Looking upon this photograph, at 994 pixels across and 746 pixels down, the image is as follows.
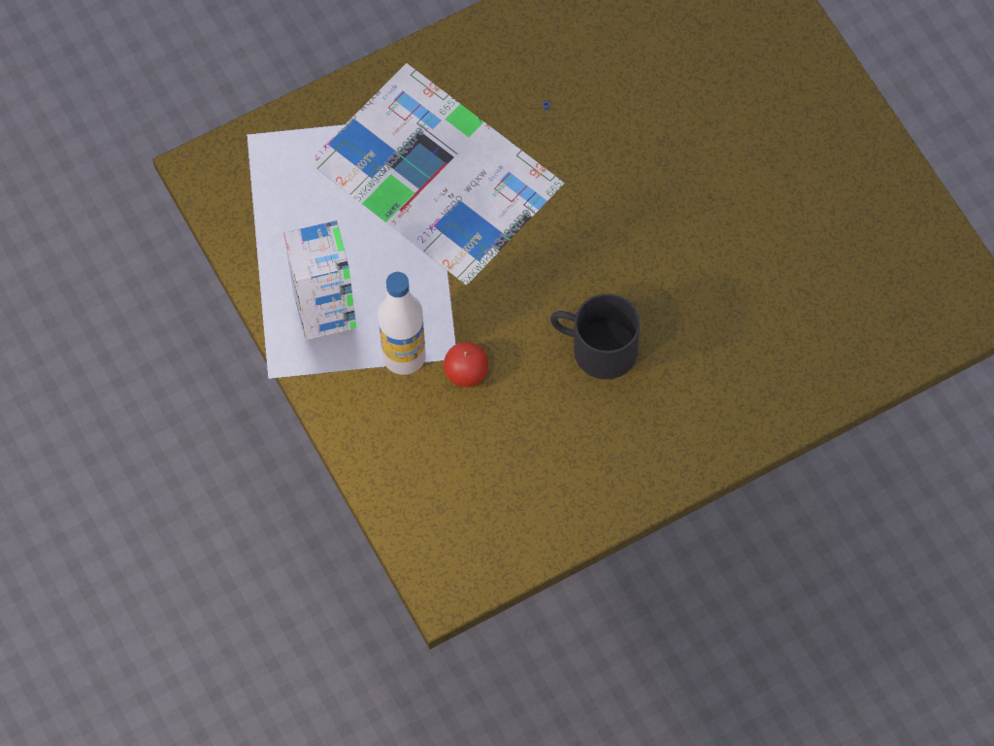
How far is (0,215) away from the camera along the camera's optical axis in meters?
5.277

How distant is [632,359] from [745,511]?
77.3cm

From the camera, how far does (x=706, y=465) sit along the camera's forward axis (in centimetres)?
430.7

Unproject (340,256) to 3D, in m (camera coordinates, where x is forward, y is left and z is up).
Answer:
(4.227, 0.208, 0.154)

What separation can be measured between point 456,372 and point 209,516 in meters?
0.873

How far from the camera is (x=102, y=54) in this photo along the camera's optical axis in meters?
5.399

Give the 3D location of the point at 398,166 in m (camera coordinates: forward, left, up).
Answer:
(4.496, 0.139, 0.291)

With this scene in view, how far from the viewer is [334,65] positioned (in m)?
5.385

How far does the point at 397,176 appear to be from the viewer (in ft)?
14.732

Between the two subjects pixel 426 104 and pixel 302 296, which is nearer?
pixel 302 296

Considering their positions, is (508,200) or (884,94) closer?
(508,200)

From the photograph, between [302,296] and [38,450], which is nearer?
[302,296]

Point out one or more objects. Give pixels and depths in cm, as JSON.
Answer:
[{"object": "mug", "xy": [603, 335], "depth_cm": 438.3}]

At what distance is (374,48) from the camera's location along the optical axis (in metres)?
5.398

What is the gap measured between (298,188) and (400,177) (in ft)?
0.473

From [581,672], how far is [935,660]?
0.549 metres

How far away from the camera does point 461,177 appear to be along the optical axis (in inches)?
176.71

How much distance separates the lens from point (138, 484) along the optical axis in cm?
507.9
